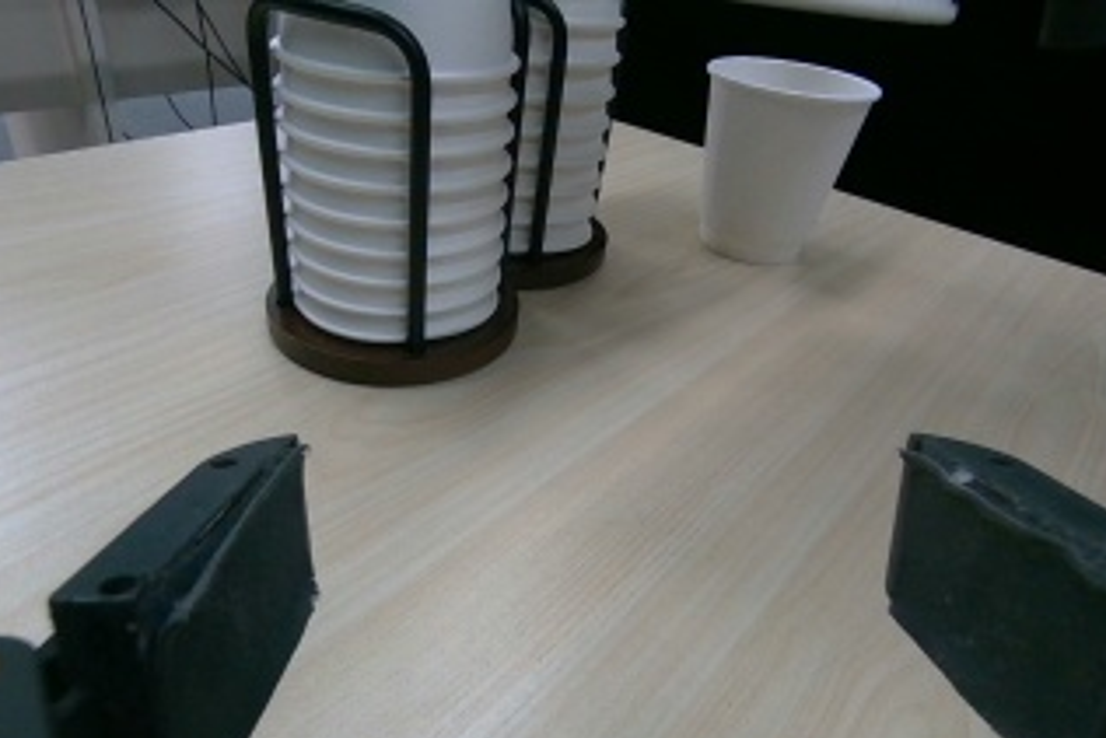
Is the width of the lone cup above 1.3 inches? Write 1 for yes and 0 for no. 1
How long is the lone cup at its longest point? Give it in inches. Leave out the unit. 4.4
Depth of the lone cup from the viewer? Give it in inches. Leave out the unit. 15.1
